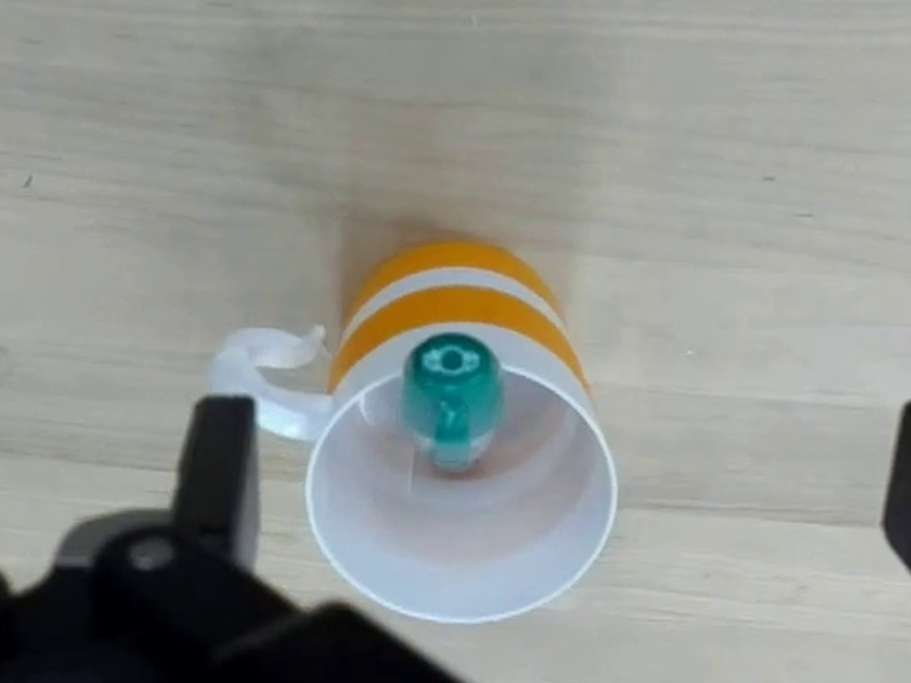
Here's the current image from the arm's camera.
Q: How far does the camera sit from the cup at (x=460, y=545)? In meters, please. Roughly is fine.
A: approximately 0.32 meters
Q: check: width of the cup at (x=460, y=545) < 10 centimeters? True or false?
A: true
